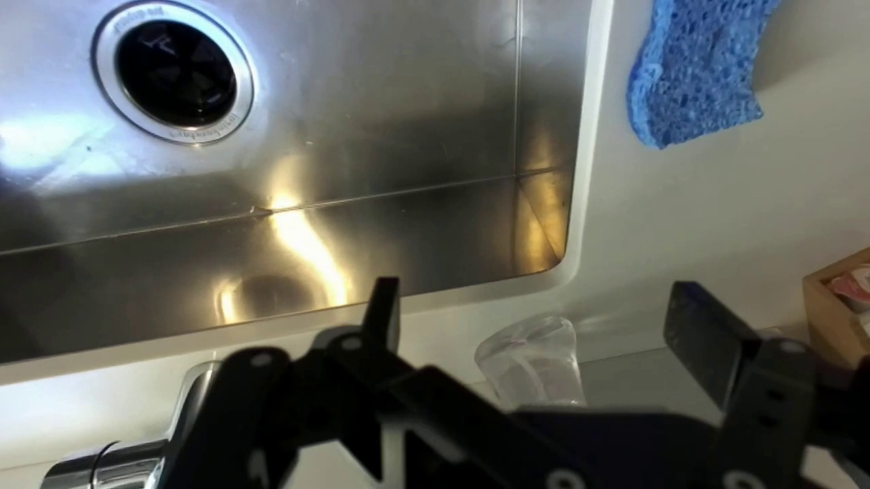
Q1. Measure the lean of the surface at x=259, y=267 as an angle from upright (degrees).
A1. About 5 degrees

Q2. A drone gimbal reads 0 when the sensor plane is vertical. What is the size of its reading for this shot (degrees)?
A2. About 48 degrees

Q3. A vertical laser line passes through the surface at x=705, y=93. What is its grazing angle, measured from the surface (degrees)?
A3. About 78 degrees

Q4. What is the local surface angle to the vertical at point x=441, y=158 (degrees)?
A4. About 87 degrees

